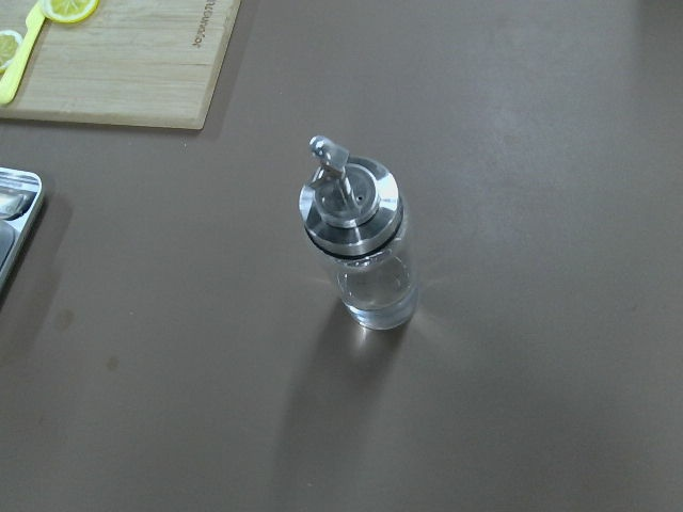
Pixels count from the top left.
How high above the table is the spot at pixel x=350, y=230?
164 mm
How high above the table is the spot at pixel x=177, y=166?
0 mm
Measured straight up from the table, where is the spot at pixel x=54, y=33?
17 mm
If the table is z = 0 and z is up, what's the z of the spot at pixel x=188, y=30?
17 mm
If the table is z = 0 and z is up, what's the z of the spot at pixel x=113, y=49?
17 mm
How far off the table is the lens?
386 mm
